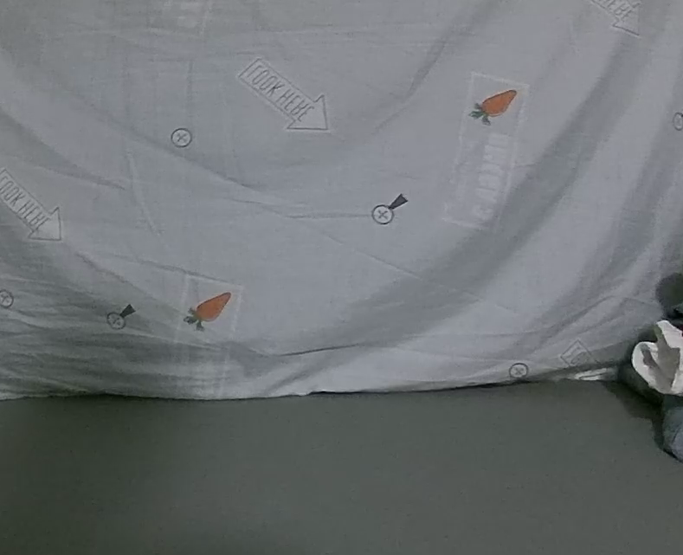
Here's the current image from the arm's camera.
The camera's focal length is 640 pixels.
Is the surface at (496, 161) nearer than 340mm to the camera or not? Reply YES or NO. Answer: NO
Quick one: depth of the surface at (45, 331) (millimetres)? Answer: 853
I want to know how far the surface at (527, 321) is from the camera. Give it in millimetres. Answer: 838
